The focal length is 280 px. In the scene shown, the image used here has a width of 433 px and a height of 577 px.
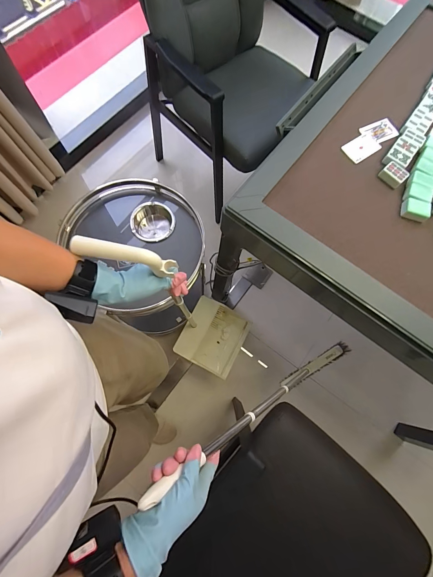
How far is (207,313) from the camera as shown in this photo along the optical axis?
3.582ft

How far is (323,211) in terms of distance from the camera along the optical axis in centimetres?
64.6

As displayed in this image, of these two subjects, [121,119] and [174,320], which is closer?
[174,320]

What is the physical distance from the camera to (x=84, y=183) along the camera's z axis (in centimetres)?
175.2

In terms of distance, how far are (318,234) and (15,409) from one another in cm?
60.7

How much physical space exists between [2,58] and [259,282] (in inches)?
61.24

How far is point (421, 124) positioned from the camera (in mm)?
714

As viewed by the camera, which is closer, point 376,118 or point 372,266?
point 372,266

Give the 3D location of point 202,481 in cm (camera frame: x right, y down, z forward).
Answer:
(-2.1, 29.4, 42.0)

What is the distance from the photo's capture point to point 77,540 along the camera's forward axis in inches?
12.12

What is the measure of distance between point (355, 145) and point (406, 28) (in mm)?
544

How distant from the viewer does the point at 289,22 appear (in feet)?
3.573

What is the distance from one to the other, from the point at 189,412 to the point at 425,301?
994mm

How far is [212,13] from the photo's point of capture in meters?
1.067

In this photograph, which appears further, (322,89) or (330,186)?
(322,89)

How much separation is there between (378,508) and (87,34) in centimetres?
288.0

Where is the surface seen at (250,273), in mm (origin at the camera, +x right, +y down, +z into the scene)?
(178, -82, 1466)

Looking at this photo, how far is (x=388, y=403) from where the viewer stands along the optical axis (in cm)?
127.0

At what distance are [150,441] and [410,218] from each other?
89.9cm

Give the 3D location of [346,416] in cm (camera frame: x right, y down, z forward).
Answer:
(61.1, 60.2, 129.4)

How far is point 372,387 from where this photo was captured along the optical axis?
130.6cm

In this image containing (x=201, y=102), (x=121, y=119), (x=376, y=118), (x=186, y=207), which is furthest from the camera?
(x=121, y=119)

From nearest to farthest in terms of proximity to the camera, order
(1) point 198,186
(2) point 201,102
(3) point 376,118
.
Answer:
(3) point 376,118, (2) point 201,102, (1) point 198,186
